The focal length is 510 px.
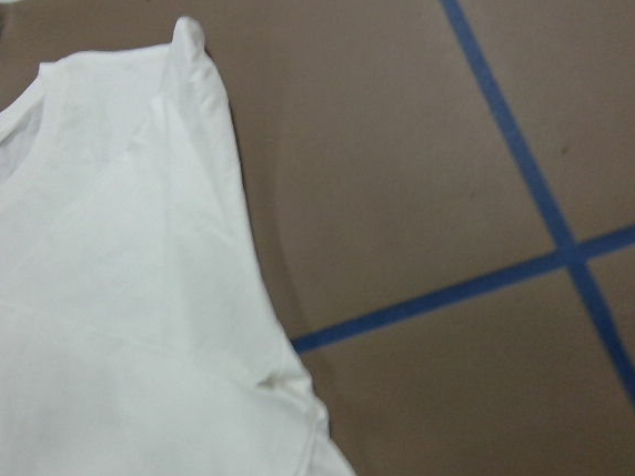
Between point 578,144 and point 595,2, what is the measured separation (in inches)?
3.55

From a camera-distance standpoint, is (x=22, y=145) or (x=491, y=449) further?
(x=22, y=145)

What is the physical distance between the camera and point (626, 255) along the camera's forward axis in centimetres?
26.4

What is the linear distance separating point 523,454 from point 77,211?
1.140ft

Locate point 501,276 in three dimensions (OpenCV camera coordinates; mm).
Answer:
(101, 21, 282)

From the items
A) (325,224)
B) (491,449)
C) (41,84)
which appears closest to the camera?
(491,449)

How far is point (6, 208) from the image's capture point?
1.405 feet

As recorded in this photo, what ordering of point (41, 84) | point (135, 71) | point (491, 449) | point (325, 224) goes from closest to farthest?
point (491, 449) < point (325, 224) < point (135, 71) < point (41, 84)

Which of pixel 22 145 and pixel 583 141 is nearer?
pixel 583 141

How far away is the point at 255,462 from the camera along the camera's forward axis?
29.1 cm

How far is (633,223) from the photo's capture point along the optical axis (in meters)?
0.27

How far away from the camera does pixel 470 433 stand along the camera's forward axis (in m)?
0.27

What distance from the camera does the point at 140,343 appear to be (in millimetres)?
344

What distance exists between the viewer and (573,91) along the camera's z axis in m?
0.29

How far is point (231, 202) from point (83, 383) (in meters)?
0.16

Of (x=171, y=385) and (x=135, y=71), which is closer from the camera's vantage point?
(x=171, y=385)

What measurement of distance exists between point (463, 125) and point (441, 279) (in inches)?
3.72

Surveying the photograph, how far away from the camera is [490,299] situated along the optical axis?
0.28m

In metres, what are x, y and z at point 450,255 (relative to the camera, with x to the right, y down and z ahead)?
(0.076, 0.010, 0.294)

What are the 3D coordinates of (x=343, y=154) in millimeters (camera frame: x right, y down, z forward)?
(17, -54, 333)

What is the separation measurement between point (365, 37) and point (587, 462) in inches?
11.15

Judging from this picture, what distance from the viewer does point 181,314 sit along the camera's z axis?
1.106 ft

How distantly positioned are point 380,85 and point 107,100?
0.748 feet
